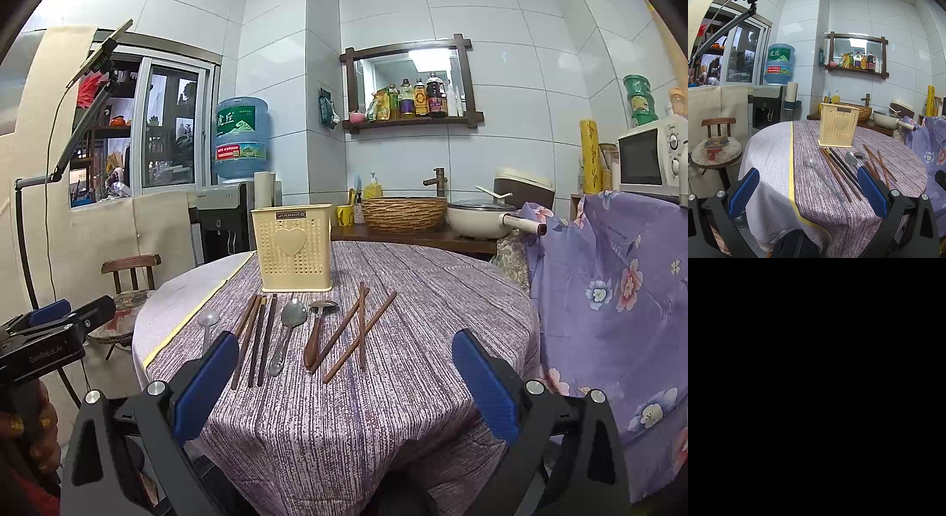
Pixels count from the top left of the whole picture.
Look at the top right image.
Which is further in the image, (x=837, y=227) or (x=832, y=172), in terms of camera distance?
(x=832, y=172)

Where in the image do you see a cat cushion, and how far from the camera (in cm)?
[716, 151], 45.1 cm

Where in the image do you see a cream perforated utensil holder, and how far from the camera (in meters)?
(838, 125), 0.430 meters

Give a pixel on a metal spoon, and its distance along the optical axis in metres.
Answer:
(851, 159), 0.340 metres

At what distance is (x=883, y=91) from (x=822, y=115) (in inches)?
46.38

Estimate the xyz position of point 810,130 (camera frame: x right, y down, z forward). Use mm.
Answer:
(-30, 7, 627)

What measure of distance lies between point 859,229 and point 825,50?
159.5 cm

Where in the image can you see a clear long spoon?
[819,174]

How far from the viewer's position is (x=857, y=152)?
400 mm

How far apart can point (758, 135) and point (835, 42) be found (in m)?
1.478

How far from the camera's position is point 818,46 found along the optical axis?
3.458 feet

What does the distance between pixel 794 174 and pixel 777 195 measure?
0.233ft

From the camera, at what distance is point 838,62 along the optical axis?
1.257 m

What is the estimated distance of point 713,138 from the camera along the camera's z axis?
0.567 m

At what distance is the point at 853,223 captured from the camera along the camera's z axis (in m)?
0.156

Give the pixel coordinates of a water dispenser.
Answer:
(770, 107)

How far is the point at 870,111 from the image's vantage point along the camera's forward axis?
3.438 ft

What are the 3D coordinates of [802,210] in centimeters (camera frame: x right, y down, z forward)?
(-2.3, 14.3, 17.6)

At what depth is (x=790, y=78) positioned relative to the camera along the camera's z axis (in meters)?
1.061

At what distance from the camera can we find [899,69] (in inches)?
42.82

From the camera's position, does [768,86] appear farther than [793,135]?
Yes

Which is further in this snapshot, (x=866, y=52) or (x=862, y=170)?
(x=866, y=52)
